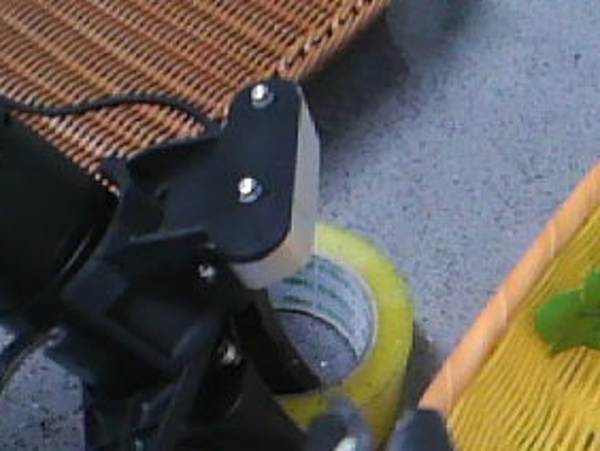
- Distance (pixel (x=218, y=413), the tape @ (x=367, y=315)): 13 cm.
- camera range to the tape @ (x=367, y=315): 44 cm.
- pixel (x=218, y=413) distance from lens: 33 cm.
- pixel (x=360, y=398) distance from lens: 41 cm.
- pixel (x=309, y=445) depth value: 10 cm.
- closer one (pixel (x=126, y=243), pixel (x=284, y=301)): Pixel (x=126, y=243).
- depth at pixel (x=552, y=258): 43 cm.
